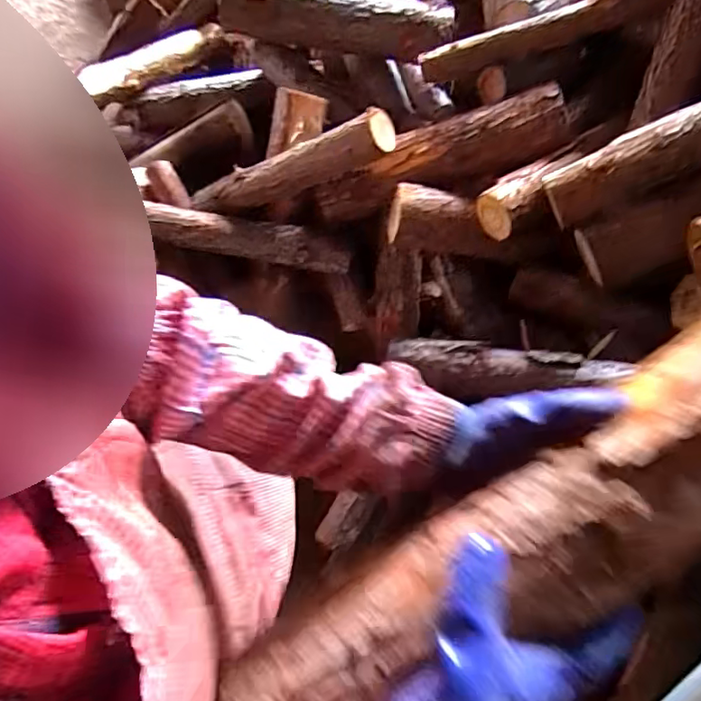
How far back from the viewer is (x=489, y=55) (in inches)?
45.53

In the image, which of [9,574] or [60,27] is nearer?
[9,574]

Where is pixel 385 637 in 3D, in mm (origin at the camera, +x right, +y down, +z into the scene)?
(21, 174, 336)

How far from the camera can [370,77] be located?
1.394 metres

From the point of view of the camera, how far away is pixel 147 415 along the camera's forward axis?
0.348 m

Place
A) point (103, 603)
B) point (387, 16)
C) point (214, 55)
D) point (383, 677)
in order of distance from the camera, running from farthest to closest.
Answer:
point (214, 55)
point (387, 16)
point (383, 677)
point (103, 603)

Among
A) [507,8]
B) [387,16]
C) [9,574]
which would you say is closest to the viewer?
[9,574]

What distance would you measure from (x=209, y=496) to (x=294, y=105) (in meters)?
0.937

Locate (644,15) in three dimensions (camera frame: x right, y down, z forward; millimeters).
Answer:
(544, -620, 1025)

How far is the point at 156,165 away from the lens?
1318 millimetres

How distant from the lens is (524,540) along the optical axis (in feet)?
1.086

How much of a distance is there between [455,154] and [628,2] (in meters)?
0.393

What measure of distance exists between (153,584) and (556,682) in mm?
229

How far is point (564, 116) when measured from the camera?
1.062 meters

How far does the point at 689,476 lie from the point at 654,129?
76.8 centimetres

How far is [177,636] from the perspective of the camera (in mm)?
288

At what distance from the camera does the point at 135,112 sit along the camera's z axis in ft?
4.769

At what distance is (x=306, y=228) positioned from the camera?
1.254m

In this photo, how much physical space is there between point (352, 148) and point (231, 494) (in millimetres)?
673

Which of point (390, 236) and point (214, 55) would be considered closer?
point (390, 236)

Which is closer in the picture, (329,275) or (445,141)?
(445,141)

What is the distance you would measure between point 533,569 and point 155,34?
1.709 meters

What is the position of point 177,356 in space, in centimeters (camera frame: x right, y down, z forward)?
(-10.5, 0.4, 33.7)
